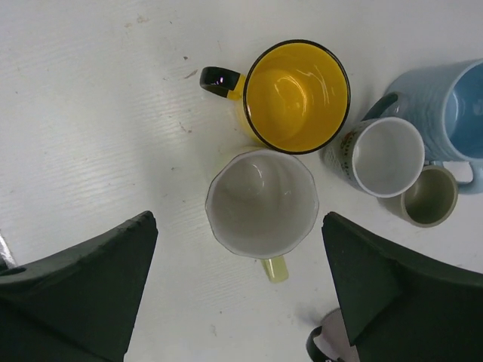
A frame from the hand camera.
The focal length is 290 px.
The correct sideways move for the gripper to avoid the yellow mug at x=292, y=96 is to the left.
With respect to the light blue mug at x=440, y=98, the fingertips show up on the left side of the frame.
